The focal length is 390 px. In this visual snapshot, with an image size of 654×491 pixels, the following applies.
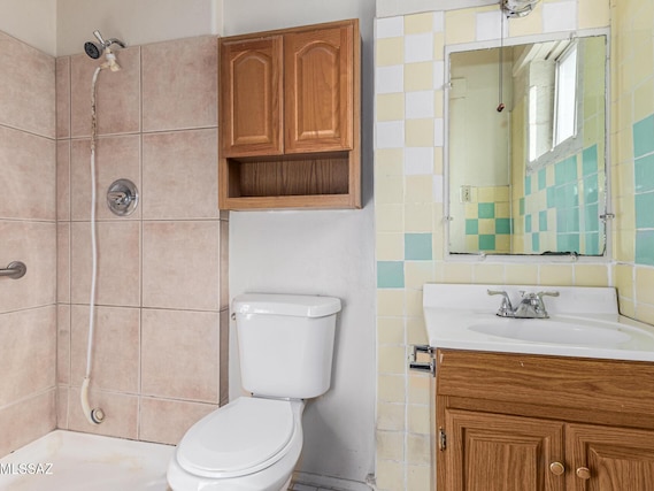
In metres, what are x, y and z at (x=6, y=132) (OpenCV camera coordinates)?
(-1.32, -0.46, 1.59)

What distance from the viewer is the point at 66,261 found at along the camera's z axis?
1825mm

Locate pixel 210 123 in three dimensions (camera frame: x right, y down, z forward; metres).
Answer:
(-0.50, -0.52, 1.67)

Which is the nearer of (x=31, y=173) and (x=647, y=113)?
(x=647, y=113)

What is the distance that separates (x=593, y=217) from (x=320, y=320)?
1.01 meters

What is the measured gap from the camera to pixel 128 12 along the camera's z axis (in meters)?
1.75

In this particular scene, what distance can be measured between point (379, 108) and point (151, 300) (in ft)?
4.14

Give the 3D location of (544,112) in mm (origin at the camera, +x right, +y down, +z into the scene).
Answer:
(752, -462, 1363)

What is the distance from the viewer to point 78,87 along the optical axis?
5.88 ft

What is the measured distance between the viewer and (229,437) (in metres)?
1.20

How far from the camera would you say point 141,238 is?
1730mm

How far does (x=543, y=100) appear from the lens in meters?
1.36

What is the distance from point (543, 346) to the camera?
90 cm

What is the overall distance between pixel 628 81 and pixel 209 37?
5.10 feet

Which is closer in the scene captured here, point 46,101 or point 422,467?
point 422,467

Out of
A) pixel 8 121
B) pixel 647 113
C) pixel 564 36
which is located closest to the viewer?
pixel 647 113

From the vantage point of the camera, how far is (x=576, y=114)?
1351 mm

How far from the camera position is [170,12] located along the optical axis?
1700 mm

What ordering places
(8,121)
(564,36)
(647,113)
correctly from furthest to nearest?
(8,121) > (564,36) > (647,113)

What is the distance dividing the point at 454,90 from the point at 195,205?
112 centimetres

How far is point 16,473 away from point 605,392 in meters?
2.09

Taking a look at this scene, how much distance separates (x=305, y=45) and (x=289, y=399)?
1.34 meters

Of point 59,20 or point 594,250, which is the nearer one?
point 594,250
